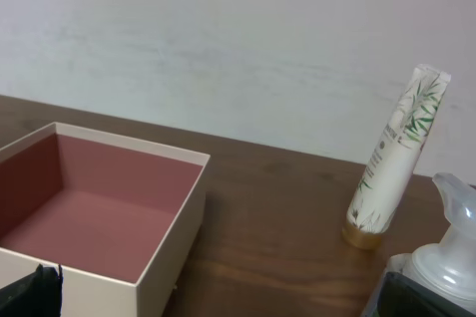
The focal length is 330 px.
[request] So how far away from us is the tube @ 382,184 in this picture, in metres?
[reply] 0.335 metres.
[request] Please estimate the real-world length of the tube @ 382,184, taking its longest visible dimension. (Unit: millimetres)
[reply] 204 millimetres.
